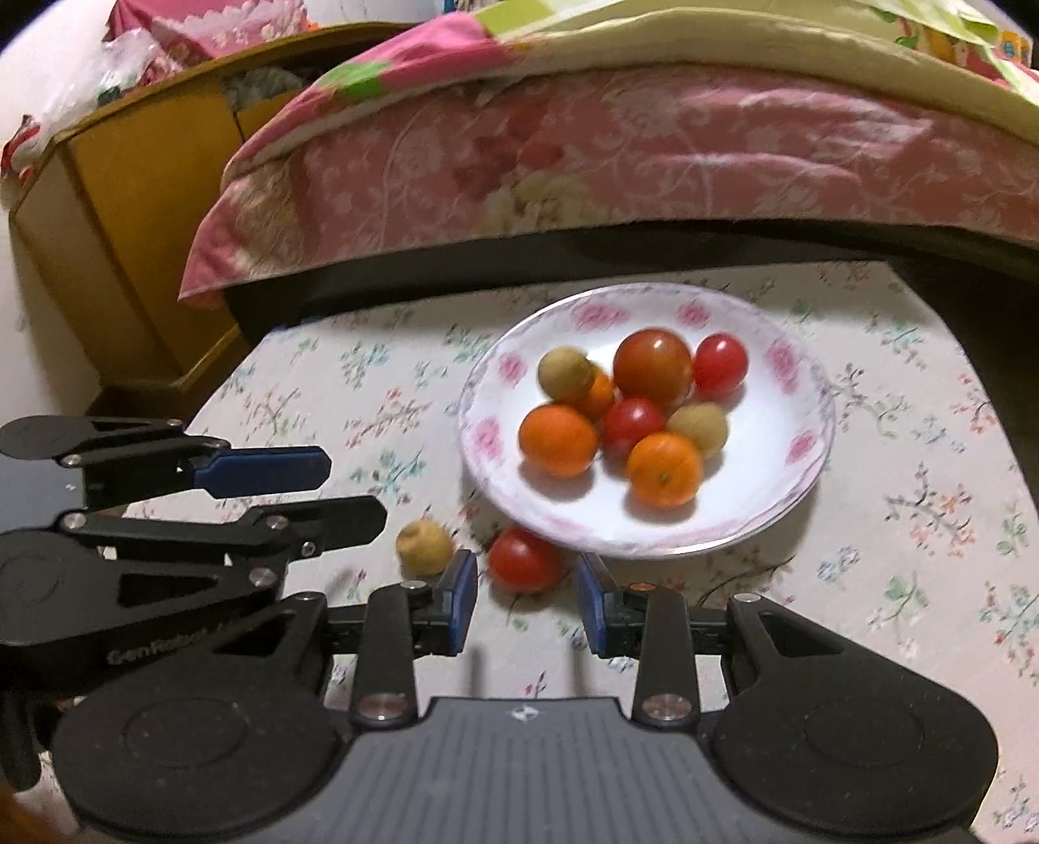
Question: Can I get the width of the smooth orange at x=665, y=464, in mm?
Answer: 32 mm

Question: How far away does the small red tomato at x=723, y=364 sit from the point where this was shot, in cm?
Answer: 22.6 cm

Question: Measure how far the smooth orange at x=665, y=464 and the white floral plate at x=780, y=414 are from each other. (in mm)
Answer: 78 mm

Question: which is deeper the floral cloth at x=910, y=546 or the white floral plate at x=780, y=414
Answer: the white floral plate

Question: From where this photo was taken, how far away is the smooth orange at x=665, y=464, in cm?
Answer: 19.1 cm

